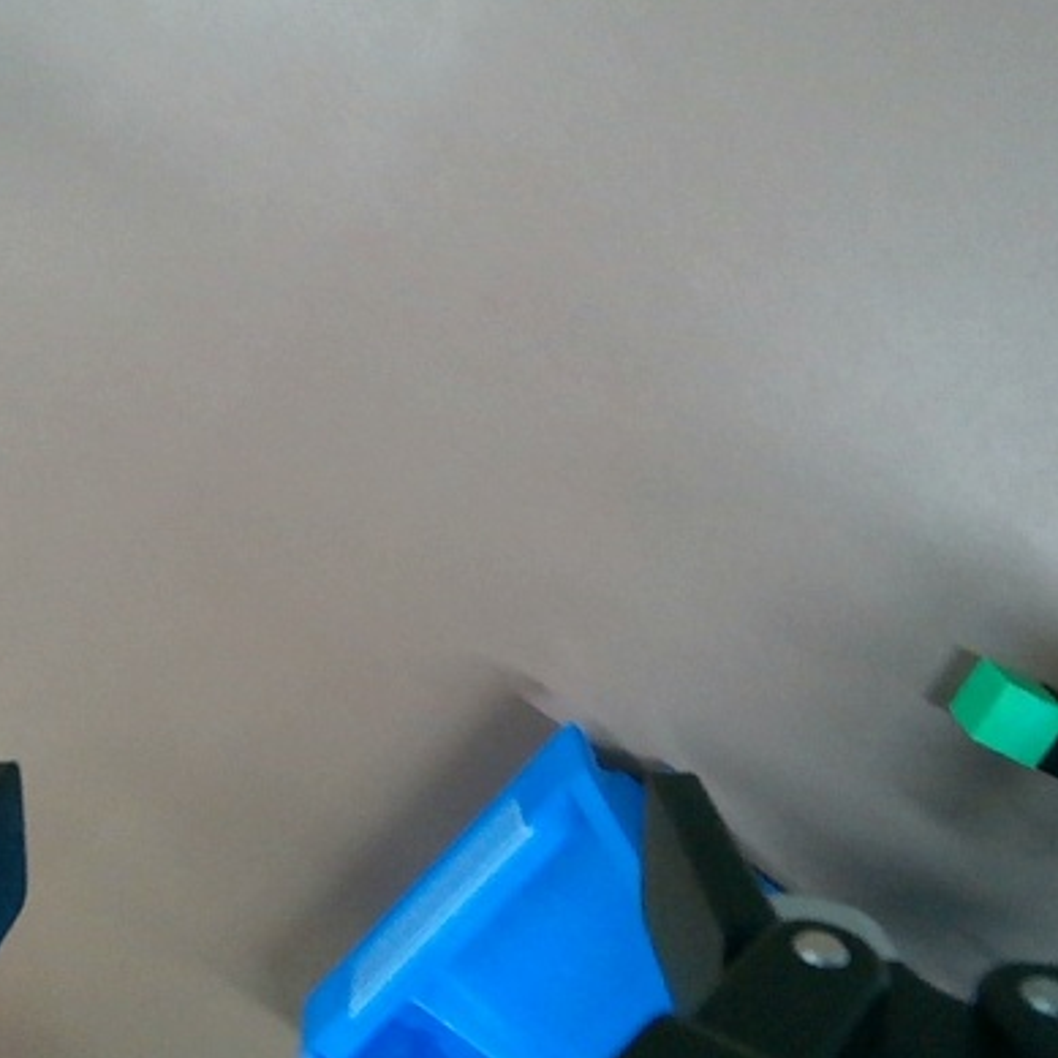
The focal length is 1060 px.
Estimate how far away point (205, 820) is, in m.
0.638
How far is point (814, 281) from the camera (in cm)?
52.4
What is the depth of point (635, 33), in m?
0.514
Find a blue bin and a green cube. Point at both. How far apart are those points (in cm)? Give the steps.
Blue bin: at (509, 969), depth: about 62.1 cm
Green cube: at (1004, 711), depth: about 51.4 cm
Offset across the image: about 29.4 cm
Depth offset = 62.1 - 51.4 = 10.7 cm
Distance = sqrt(offset across the image^2 + depth offset^2) = sqrt(29.4^2 + 10.7^2) = 31.3 cm
